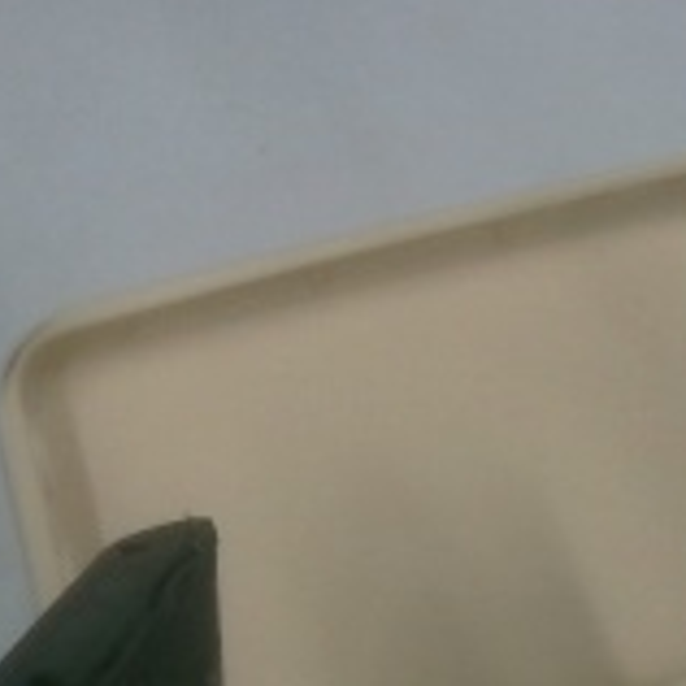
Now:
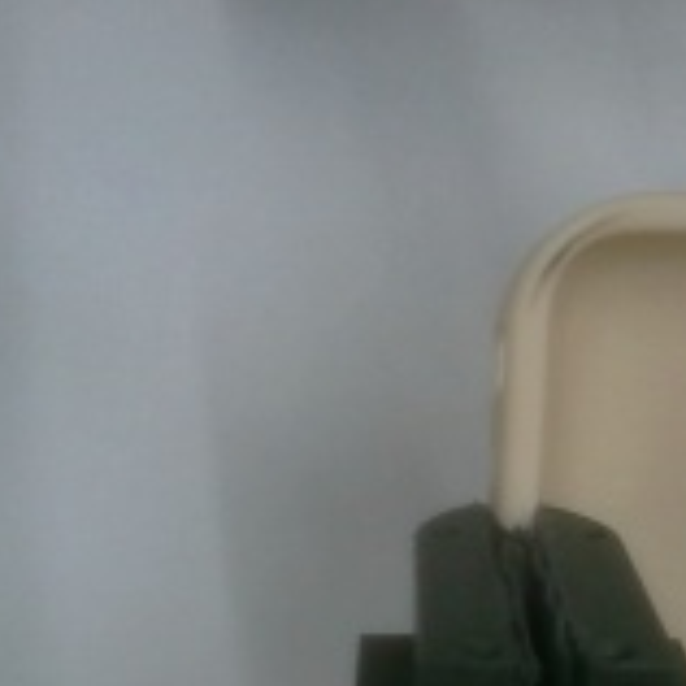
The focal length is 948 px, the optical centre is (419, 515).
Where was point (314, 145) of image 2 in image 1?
out of view
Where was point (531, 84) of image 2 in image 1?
out of view
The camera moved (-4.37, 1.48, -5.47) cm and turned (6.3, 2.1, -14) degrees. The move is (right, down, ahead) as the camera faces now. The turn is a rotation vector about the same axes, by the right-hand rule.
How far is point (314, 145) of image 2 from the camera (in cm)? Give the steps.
Same point in image 1: out of view, so can't triangulate
Estimated depth ≈ 21.4 cm
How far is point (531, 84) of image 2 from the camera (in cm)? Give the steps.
Same point in image 1: out of view, so can't triangulate
Estimated depth ≈ 22.8 cm
